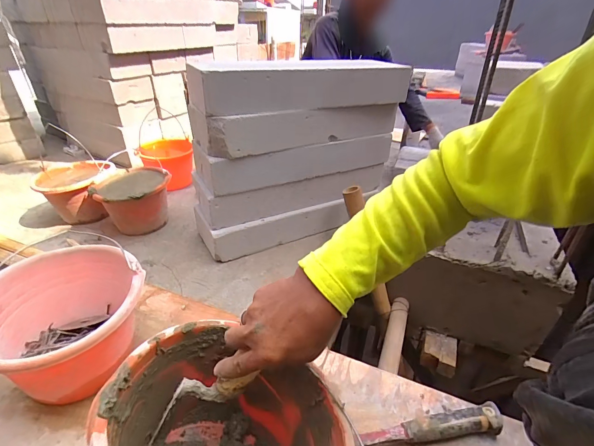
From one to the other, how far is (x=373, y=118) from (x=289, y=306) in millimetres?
780

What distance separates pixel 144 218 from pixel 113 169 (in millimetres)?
291

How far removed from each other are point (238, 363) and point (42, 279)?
1.500ft

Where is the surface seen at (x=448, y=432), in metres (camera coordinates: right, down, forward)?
(0.221, 0.305, 0.462)

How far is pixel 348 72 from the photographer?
2.679ft

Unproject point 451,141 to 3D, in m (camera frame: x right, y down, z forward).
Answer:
(0.152, -0.080, 0.314)

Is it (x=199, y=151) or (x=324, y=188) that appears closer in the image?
(x=199, y=151)

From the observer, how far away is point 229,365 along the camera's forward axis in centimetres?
32.7

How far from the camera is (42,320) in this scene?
0.561 m

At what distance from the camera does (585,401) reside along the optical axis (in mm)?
163

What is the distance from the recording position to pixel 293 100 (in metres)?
0.814

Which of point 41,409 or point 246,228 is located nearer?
point 41,409

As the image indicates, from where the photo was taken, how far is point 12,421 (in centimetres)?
46.2

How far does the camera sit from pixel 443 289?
100.2 centimetres

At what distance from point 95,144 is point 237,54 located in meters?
1.054

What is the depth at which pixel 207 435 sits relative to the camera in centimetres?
43.4

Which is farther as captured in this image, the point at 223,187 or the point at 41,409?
the point at 223,187

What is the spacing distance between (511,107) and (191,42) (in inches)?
74.84

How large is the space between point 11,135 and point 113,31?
824 mm

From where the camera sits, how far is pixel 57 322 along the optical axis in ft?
1.883

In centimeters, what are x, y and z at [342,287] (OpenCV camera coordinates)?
(4.3, 6.1, 30.0)

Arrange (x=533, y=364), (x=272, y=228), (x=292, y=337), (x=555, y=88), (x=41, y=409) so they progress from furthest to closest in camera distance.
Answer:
(x=533, y=364) > (x=272, y=228) > (x=41, y=409) > (x=292, y=337) > (x=555, y=88)

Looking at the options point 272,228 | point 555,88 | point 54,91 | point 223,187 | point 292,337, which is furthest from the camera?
point 54,91
